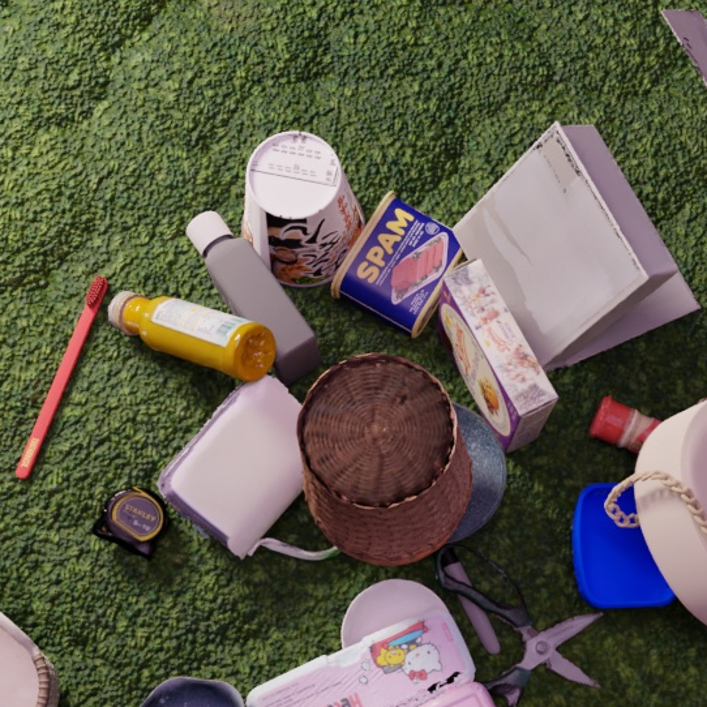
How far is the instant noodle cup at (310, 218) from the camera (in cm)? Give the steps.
Endpoints: (300, 131), (300, 287)
True size ≈ 14.9 cm
Size in pixels = 287 − 131 = 156 px
Focal length ≈ 1200 px
Depth = focal length × true size / size in pixels = 1200 × 14.9 / 156 = 114.6 cm
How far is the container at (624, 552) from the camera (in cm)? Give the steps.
Endpoints: (592, 484), (657, 607)
True size ≈ 13.0 cm
Size in pixels = √((657 − 592)² + (607 − 484)²) = 139 px
Depth = focal length × true size / size in pixels = 1200 × 13.0 / 139 = 112.2 cm
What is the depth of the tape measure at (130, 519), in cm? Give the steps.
Endpoints: (105, 503), (162, 534)
True size ≈ 6.1 cm
Size in pixels = √((162 − 105)² + (534 − 503)²) = 65 px
Depth = focal length × true size / size in pixels = 1200 × 6.1 / 65 = 112.6 cm
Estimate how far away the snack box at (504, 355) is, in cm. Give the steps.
Endpoints: (445, 275), (536, 437)
True size ≈ 17.2 cm
Size in pixels = √((536 − 445)² + (437 − 275)²) = 186 px
Depth = focal length × true size / size in pixels = 1200 × 17.2 / 186 = 111.0 cm
